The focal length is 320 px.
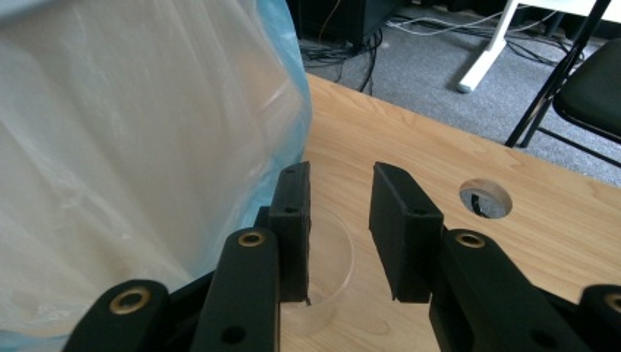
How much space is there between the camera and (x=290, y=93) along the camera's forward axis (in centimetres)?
16.3

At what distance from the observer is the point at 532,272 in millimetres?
267

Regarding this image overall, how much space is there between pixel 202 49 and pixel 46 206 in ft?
0.216

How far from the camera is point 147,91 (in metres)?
0.091

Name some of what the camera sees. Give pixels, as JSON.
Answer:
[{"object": "clear cup", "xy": [330, 275]}]

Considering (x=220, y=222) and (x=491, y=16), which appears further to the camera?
(x=491, y=16)

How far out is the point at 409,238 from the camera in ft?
0.248

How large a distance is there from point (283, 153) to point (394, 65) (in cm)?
153.8

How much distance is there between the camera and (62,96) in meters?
0.071

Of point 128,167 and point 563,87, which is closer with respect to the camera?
point 128,167

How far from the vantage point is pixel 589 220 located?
0.297 metres

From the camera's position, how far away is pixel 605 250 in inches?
10.92

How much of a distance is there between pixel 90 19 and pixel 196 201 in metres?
0.075

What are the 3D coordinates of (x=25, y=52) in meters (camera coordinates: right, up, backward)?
(-0.056, 0.024, -0.062)

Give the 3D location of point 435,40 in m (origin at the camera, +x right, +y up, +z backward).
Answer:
(0.669, 0.719, -1.685)

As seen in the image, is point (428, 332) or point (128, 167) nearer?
point (128, 167)

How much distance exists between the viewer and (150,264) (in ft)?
0.380

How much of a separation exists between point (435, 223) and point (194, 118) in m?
0.087
